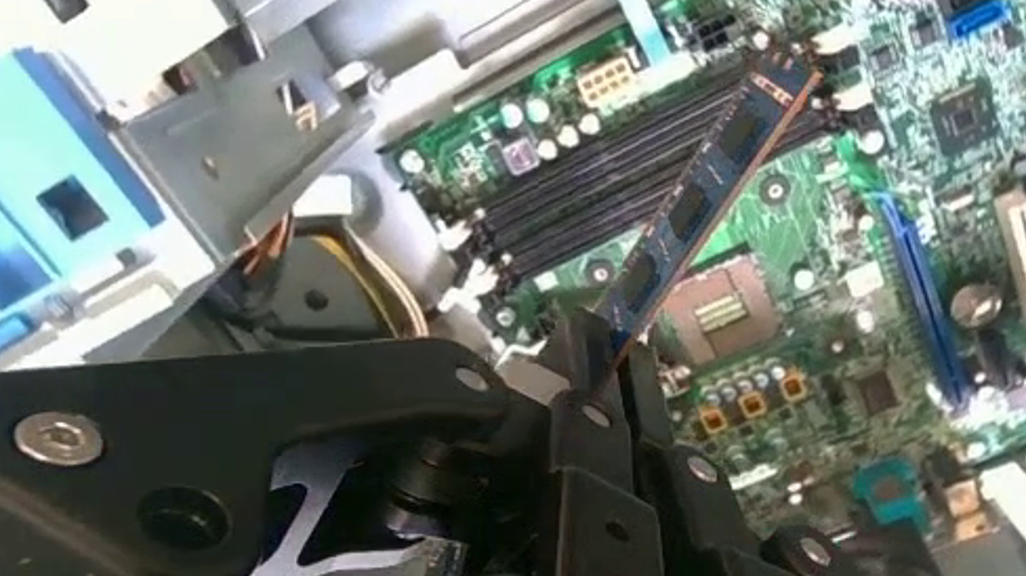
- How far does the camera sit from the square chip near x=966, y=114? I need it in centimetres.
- 30.4 centimetres
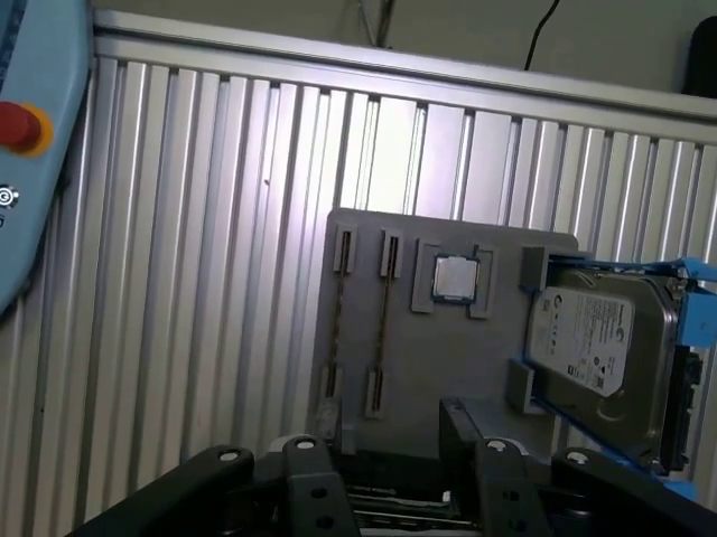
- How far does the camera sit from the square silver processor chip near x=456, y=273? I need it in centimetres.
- 34.4 centimetres
